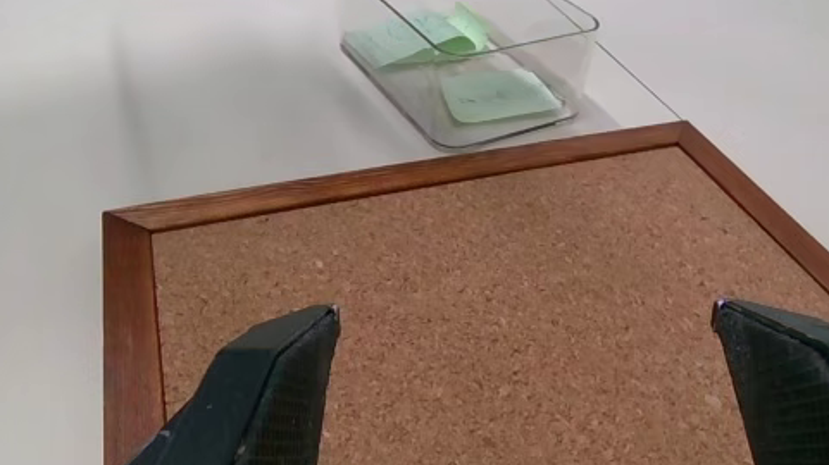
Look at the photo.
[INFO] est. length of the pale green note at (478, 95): 6 centimeters
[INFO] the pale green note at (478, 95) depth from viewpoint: 38 centimeters
